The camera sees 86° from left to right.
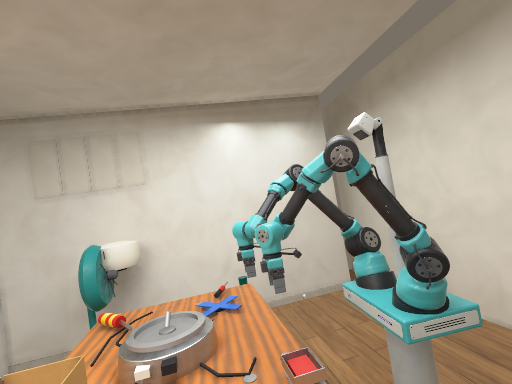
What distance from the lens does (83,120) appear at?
3.06 meters

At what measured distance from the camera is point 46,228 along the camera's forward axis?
2908 millimetres

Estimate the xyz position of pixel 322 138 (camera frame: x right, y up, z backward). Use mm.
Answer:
(887, 713, -3675)

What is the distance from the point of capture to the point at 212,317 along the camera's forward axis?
1484 mm

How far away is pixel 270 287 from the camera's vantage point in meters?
3.38

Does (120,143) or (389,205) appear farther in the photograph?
(120,143)

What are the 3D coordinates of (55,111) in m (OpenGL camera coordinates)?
(-2.112, 0.848, -2.904)

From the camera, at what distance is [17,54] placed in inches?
75.70

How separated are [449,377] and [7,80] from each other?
151.78 inches

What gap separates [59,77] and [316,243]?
124.49 inches

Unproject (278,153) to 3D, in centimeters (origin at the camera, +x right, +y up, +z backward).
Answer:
(28.8, 49.2, -352.6)

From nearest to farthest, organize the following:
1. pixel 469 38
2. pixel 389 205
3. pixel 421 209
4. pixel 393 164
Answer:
pixel 389 205 → pixel 469 38 → pixel 421 209 → pixel 393 164

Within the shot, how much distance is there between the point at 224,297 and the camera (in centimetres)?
178.2

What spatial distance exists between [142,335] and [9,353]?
9.009 feet

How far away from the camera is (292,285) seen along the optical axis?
3440 mm

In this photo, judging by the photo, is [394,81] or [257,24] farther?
[394,81]

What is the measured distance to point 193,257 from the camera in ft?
10.53

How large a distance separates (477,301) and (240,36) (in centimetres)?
295.9

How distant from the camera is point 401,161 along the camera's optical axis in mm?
2969

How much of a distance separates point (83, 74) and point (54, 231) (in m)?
1.68

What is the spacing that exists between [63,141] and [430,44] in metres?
3.75

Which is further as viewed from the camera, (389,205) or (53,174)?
(53,174)

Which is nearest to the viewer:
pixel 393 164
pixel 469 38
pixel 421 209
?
pixel 469 38
